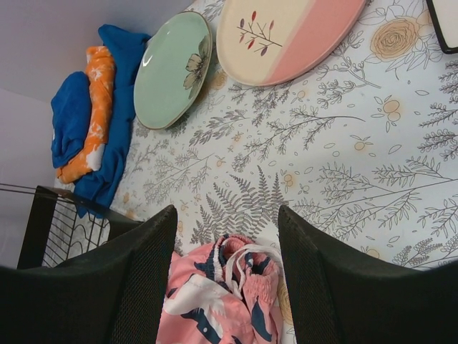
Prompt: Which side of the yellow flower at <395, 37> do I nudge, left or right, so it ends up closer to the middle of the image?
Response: right

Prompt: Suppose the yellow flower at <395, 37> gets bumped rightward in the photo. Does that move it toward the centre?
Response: no

